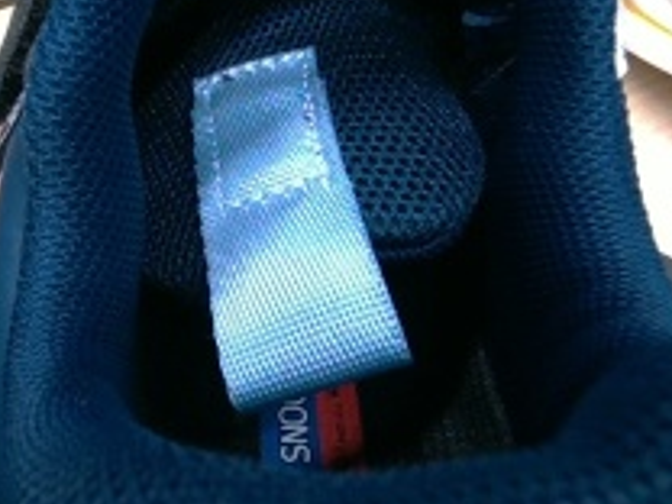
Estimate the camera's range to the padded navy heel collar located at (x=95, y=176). 6.7 centimeters.
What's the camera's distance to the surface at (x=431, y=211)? 7.9 centimeters.
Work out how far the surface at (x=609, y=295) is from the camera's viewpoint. 7.3 centimeters.
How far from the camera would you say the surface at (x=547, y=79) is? 7.7 centimeters.
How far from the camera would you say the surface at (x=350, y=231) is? 7.4 centimeters.
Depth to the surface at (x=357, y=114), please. 8.2 centimeters.
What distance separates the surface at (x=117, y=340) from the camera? 6.9 centimeters.
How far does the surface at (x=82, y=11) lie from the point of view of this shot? 6.5 centimeters.
